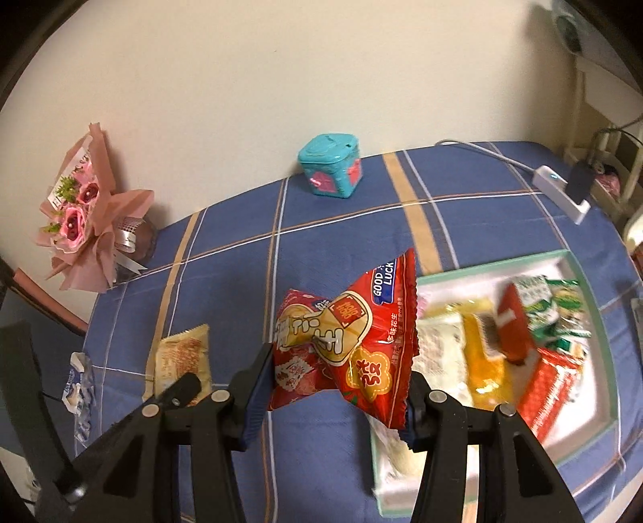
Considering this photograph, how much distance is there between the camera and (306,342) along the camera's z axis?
0.097 m

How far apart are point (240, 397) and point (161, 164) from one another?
1.758 ft

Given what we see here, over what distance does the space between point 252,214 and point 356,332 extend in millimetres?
392

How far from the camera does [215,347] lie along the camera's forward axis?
1.000 ft

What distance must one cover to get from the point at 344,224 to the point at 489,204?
227 millimetres

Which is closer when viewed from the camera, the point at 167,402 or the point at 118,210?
the point at 167,402

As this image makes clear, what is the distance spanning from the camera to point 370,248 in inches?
12.37

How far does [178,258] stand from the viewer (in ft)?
1.428

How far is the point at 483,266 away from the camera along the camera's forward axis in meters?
0.230

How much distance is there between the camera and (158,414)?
0.060 meters

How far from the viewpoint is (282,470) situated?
0.204 m

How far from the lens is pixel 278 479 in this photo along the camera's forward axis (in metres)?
0.199

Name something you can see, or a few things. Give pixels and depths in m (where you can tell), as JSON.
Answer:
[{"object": "pink bouquet", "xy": [84, 217]}, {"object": "crumpled blue-and-white wrapper", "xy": [78, 388]}, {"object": "teal box", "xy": [331, 164], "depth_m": 0.322}, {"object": "red peanut bag", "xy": [345, 342], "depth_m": 0.089}, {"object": "white tray", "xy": [586, 282]}]

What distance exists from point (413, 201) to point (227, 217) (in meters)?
0.340

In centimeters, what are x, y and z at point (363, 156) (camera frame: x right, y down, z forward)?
(7.4, -24.3, 42.8)

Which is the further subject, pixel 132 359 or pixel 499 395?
pixel 132 359

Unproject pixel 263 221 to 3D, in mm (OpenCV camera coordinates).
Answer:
(-106, -105, 404)

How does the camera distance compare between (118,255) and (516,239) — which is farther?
(118,255)
